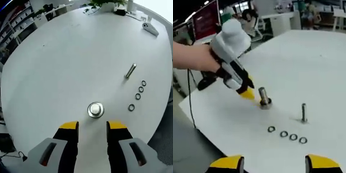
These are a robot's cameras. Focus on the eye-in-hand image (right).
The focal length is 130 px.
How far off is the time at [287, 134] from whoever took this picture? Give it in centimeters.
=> ~28.5 centimeters
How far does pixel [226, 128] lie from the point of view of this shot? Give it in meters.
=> ~0.351 meters
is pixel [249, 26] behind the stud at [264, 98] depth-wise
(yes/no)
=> yes
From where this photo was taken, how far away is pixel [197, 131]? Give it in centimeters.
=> ~37.8 centimeters
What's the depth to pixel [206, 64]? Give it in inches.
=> ~10.0 inches
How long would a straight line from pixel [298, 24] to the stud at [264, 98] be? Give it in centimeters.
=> ~401.9 centimeters
